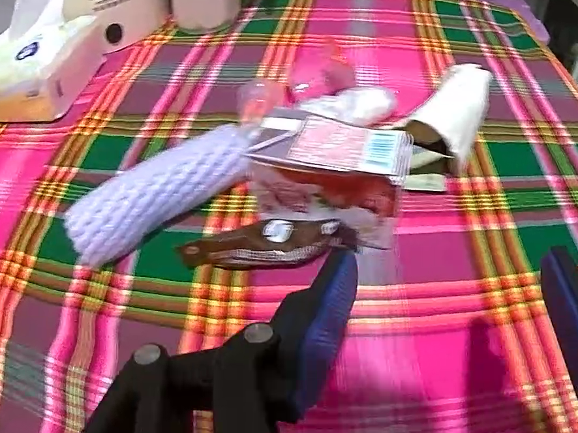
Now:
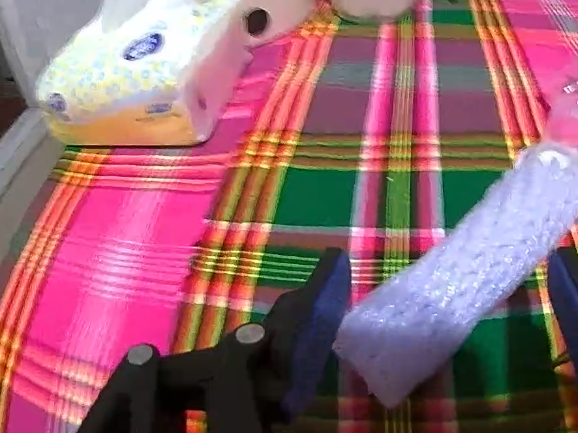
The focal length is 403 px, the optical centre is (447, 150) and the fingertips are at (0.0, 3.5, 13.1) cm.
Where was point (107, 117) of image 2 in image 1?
[4, 100]
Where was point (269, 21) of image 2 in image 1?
[122, 32]
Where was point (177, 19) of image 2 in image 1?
[49, 32]
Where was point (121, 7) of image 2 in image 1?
[21, 22]
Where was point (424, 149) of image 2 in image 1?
[181, 123]
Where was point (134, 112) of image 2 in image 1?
[19, 96]
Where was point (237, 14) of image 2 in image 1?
[96, 28]
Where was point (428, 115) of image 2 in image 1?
[196, 101]
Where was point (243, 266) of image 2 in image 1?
[56, 191]
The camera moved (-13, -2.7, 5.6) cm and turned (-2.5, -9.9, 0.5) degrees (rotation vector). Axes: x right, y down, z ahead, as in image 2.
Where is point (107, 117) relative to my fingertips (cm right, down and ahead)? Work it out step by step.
In image 1: (4, 100)
Lens distortion: too large to triangulate
Depth ~ 16.5 cm
Right of the camera ~ -19.0 cm
Down from the camera ~ -1.8 cm
From the fingertips = (right, down, depth) - fingertips = (-19.0, -1.8, 16.5) - (0.0, 3.5, 13.1) = (-19.0, -5.3, 3.4) cm
Between the fingers? no
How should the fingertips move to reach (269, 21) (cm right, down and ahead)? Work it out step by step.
In image 1: (122, 32)
Lens distortion: too large to triangulate
Depth ~ 27.4 cm
Right of the camera ~ -13.6 cm
Down from the camera ~ -9.8 cm
From the fingertips = (right, down, depth) - fingertips = (-13.6, -9.8, 27.4) - (0.0, 3.5, 13.1) = (-13.6, -13.3, 14.3) cm
Between the fingers? no
